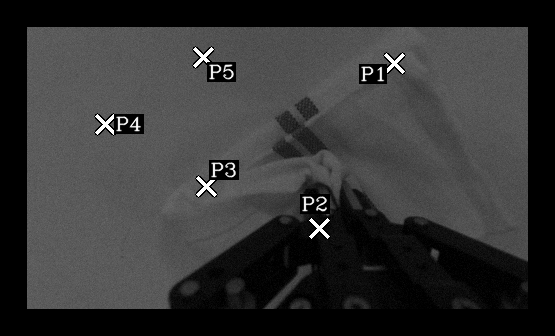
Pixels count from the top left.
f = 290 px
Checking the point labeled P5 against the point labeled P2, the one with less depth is the point labeled P2.
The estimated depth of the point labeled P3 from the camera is 0.198 metres.
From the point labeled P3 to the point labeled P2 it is 0.105 metres.
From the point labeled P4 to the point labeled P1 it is 0.182 metres.
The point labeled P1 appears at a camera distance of 0.169 metres.
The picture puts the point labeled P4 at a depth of 0.184 metres.
